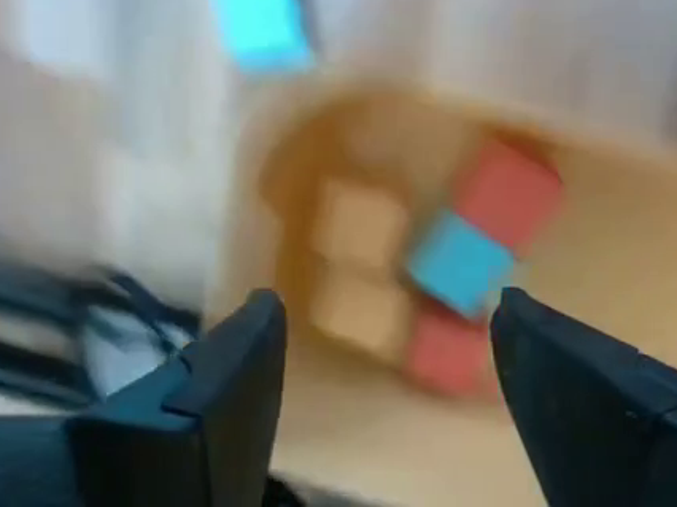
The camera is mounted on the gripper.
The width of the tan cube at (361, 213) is 3.9 cm.
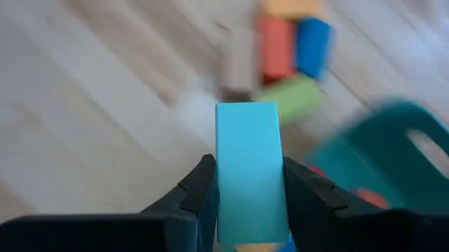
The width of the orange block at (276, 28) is 3.1 cm.
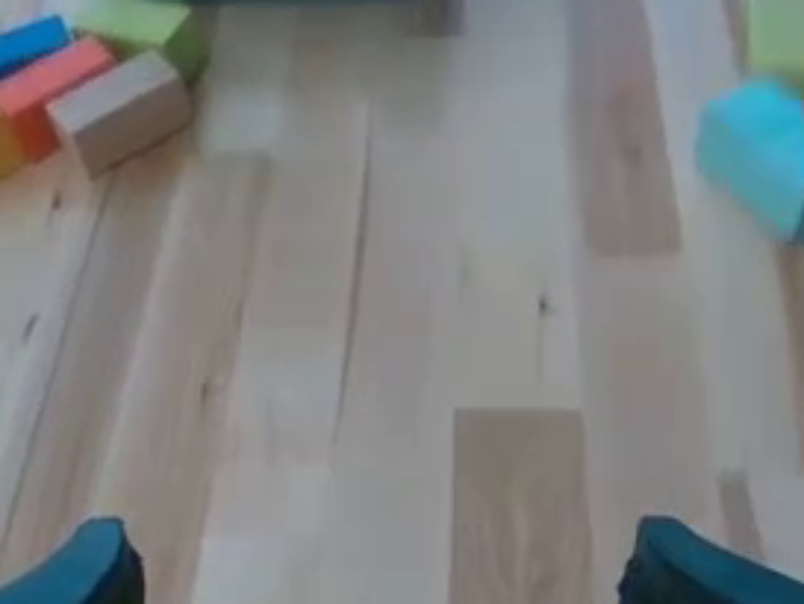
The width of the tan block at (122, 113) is 4.0 cm.
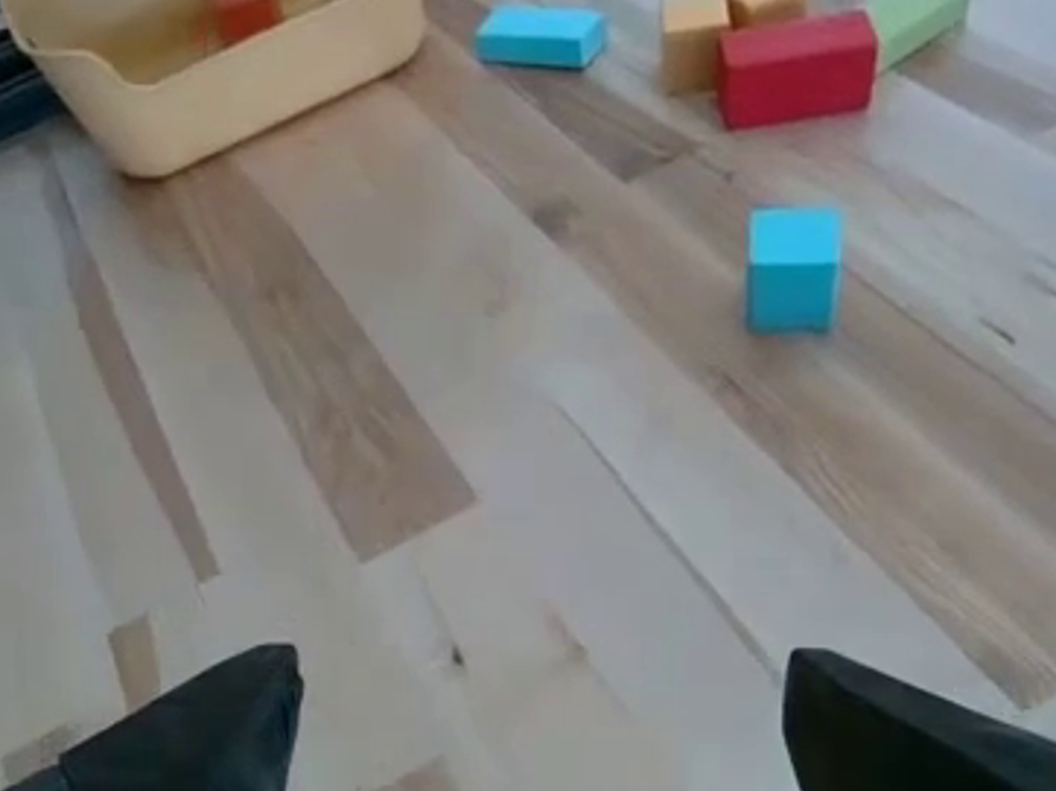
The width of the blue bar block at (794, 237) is 3.0 cm.
